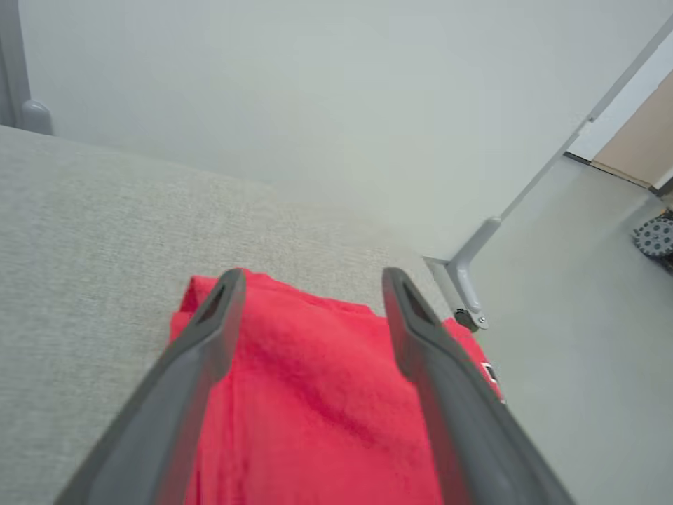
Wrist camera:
* **camera depth of the pale wall near [272, 104]:** 56 cm
* **the pale wall near [272, 104] to the spot at [582, 158] dist:** 310 cm
* **the spot at [271, 111] depth:** 57 cm
* **estimated depth of the spot at [242, 53]:** 50 cm
* **farther of the spot at [582, 158] and the spot at [191, 303]:** The spot at [582, 158]
* **lens-to-spot at [226, 221] distance:** 28 cm
